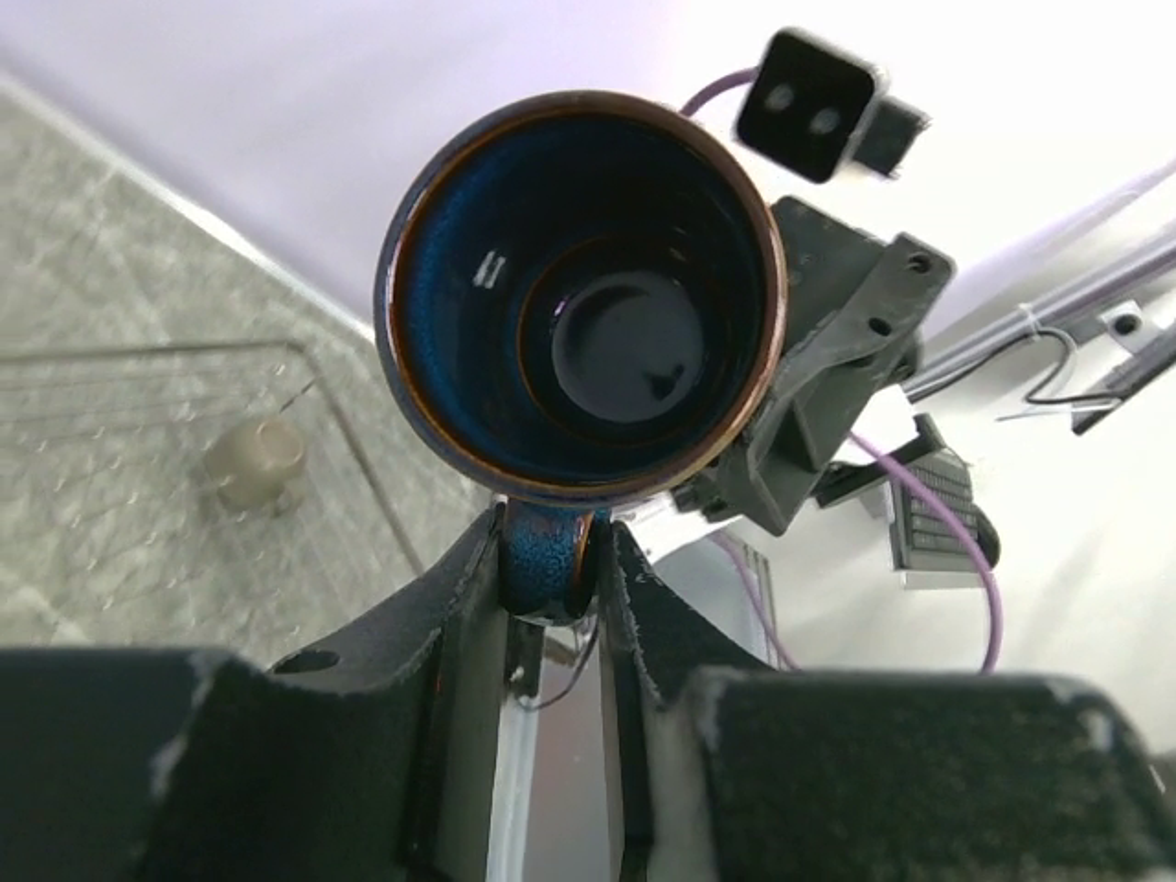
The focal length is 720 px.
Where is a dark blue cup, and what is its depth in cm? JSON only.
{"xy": [581, 274], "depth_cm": 15.1}
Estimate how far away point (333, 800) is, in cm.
3.1
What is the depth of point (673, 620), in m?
0.09
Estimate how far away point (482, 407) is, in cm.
13.4
